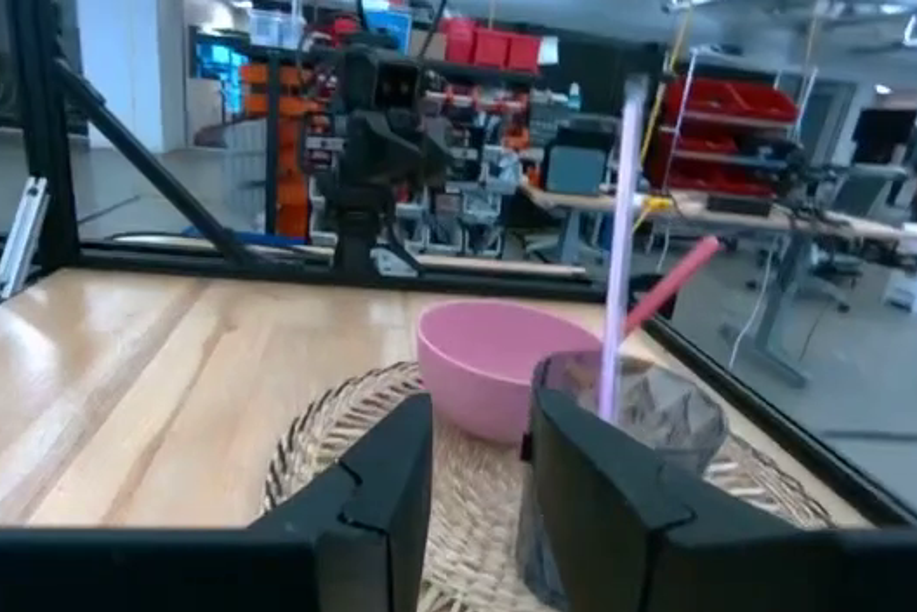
hand lateral shift for the pink straw = Right by 182 mm.
the pink straw forward offset from the gripper tips along the gripper's axis = 280 mm.
end effector to the pink bowl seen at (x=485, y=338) axial = 348 mm.
the pink bowl side relative to gripper (left/right) = Right.
